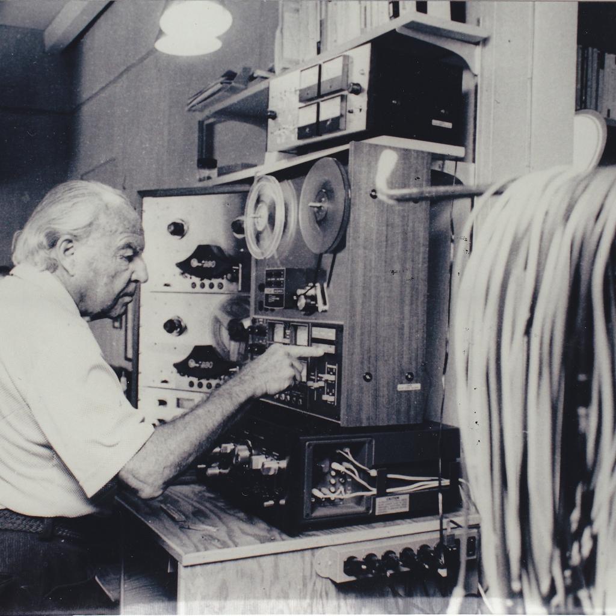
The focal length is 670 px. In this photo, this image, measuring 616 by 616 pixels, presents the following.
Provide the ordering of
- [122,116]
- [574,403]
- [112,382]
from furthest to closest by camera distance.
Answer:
[122,116], [112,382], [574,403]

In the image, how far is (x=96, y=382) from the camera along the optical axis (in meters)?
1.42

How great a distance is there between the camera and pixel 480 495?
1.17 metres

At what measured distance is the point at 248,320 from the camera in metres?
2.11

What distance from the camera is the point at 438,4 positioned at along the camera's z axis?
1697 mm

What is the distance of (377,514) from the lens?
61.7 inches

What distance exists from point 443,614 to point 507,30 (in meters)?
1.42

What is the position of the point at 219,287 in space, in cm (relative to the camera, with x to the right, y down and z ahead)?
(-31, -7, 239)

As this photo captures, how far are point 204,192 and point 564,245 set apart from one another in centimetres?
161

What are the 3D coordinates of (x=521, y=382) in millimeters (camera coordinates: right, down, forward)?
(354, 123, 1114)

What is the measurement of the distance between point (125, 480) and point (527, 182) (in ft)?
3.23

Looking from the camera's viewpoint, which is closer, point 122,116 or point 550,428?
point 550,428

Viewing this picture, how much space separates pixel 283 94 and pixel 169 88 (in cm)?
152

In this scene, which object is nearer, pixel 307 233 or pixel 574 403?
pixel 574 403

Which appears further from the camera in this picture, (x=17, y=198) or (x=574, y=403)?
(x=17, y=198)

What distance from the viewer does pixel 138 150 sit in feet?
12.0

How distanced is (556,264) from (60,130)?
12.6ft

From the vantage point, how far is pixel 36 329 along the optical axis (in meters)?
1.45

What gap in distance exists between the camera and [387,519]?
1.59 metres

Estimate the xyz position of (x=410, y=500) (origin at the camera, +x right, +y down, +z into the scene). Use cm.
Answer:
(25, 46, 161)

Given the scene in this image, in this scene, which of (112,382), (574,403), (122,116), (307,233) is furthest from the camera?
(122,116)

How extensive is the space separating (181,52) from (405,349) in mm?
1313

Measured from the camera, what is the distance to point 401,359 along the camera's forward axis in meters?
1.65
